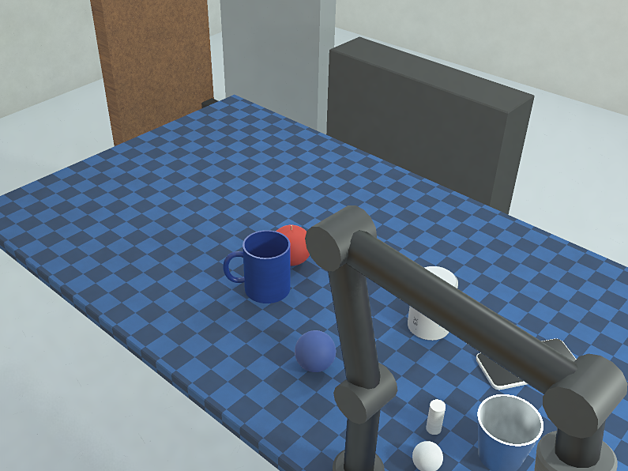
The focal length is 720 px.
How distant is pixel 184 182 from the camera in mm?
1621

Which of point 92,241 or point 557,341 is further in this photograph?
point 92,241

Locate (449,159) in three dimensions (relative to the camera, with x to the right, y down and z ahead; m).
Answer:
(0.437, -0.247, 2.329)

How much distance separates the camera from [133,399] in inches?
90.62

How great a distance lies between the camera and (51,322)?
8.460ft

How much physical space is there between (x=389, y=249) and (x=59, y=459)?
1.710 meters

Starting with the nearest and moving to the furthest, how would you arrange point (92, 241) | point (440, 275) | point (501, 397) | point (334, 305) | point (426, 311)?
point (426, 311), point (334, 305), point (501, 397), point (440, 275), point (92, 241)

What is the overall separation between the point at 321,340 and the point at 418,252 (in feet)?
1.233

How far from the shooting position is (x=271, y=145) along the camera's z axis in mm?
1764

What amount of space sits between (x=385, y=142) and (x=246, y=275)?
4.304 feet

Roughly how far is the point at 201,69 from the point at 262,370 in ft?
6.089

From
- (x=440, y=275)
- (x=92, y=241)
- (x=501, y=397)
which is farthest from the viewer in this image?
(x=92, y=241)

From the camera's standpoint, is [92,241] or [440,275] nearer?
[440,275]

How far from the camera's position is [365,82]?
2.424m

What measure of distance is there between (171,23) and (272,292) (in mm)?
1611

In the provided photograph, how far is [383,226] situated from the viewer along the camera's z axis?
1499mm

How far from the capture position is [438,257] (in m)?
1.419

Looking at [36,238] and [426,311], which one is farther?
[36,238]

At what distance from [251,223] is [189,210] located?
0.140 metres

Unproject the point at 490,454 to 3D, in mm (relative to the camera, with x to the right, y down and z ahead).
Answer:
(245, 304, 1000)

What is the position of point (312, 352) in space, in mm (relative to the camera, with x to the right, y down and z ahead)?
(-2, 184, 1128)

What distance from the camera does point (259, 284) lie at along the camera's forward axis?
1.276 meters

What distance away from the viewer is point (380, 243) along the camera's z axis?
0.770m
